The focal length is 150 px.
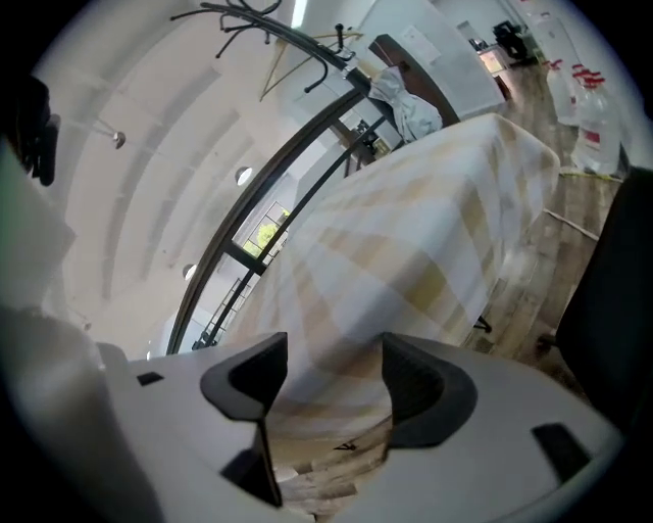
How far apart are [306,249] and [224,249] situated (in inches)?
21.27

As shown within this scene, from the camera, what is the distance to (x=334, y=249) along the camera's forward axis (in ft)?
0.613

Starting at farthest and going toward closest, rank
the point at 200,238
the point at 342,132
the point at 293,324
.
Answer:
the point at 200,238 > the point at 342,132 > the point at 293,324

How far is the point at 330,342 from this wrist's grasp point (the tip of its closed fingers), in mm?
12

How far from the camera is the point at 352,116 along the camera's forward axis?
2923 mm

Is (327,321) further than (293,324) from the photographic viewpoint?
No

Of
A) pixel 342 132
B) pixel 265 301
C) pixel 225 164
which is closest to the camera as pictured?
pixel 265 301

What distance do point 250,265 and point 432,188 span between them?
2.404ft

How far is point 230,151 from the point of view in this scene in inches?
132.08

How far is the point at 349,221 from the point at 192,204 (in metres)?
5.207

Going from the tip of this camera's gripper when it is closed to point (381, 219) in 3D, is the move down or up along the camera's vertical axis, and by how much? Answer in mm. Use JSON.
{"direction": "up", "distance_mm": 92}

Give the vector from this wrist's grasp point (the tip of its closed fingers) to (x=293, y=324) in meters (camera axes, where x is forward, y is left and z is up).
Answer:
(0.045, 0.031, -0.014)

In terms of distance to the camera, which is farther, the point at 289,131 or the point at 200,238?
the point at 200,238

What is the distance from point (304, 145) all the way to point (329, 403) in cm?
81.4

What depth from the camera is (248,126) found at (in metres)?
3.032

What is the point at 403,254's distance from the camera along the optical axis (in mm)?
95

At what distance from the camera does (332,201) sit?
0.395 metres

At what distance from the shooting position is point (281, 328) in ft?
0.549

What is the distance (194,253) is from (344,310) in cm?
657.6

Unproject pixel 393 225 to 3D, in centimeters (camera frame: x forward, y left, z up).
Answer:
(12.2, -5.3, 2.9)

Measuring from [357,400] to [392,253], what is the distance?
0.119 m

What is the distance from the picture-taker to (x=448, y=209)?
0.087 metres

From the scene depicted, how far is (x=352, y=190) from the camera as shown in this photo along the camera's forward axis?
30.5 cm

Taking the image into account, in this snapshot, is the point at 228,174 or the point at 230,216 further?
the point at 228,174

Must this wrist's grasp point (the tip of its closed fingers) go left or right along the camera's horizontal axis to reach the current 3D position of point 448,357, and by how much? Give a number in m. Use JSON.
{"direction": "right", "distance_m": 0.053}

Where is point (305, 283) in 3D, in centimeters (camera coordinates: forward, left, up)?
(19.2, 3.0, -3.0)

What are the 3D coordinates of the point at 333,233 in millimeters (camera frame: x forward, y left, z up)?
(229, -5, 39)
